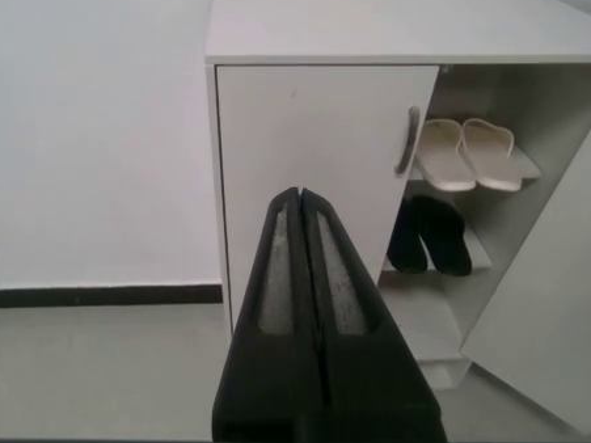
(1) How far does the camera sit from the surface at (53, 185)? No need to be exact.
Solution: 36 inches
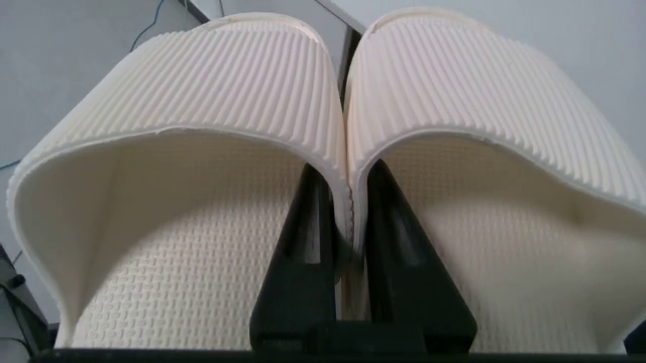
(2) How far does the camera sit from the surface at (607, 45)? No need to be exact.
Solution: 16 inches
